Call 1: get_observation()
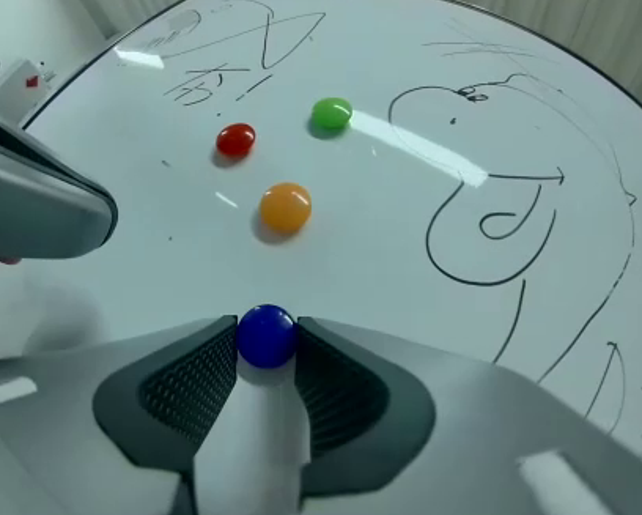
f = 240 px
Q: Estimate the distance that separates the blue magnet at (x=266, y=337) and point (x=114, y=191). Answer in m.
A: about 0.163 m
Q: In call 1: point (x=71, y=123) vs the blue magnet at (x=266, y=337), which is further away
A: point (x=71, y=123)
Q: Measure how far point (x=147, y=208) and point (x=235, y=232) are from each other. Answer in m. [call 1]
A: about 0.072 m
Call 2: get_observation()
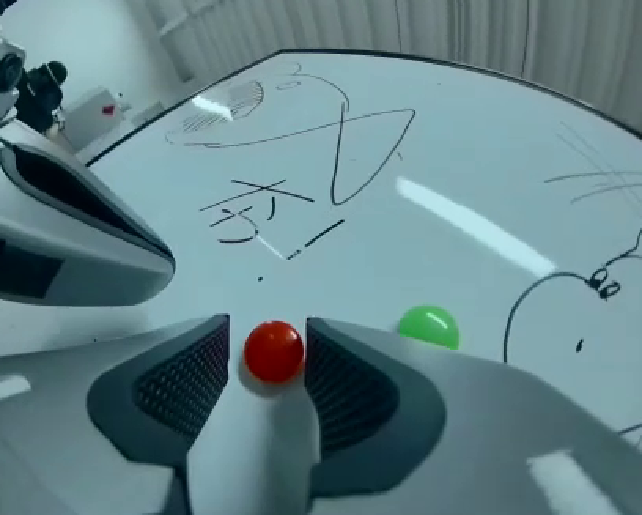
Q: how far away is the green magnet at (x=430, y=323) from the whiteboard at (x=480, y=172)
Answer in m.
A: about 0.132 m
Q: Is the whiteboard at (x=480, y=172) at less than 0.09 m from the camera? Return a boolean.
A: false
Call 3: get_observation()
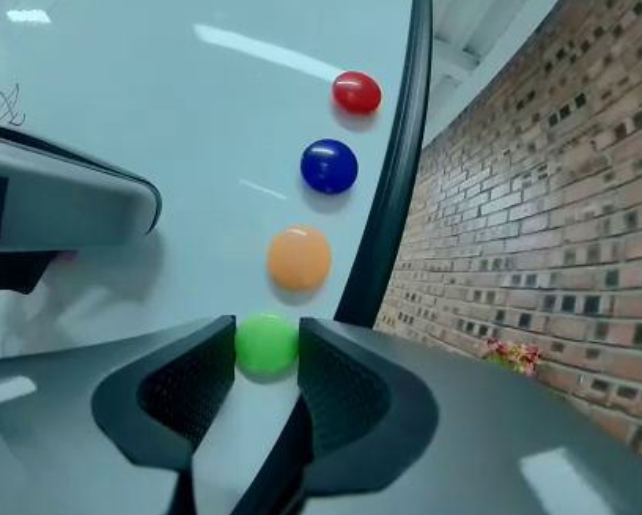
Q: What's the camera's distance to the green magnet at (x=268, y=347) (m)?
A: about 0.118 m
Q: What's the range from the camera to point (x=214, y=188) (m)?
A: about 0.107 m
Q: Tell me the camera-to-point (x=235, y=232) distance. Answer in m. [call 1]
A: about 0.131 m
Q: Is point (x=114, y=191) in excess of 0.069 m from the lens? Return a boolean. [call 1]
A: true
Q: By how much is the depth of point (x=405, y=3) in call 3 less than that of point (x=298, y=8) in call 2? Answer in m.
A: 1.058 m
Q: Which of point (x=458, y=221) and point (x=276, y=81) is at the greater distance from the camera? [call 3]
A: point (x=458, y=221)
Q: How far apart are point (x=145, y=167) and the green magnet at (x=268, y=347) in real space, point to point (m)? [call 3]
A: about 0.116 m
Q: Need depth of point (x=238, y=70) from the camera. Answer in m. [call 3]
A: about 0.108 m
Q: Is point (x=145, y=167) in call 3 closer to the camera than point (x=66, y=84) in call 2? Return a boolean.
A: true
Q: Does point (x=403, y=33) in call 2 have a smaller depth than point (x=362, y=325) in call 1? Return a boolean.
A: false
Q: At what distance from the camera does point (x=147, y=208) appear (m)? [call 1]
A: about 0.134 m
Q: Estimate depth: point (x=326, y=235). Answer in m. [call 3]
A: about 0.118 m
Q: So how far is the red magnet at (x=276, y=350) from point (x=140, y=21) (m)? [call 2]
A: about 4.152 m
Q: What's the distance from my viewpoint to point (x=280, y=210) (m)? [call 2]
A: about 0.169 m
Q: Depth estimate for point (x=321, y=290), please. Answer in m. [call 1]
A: about 0.123 m
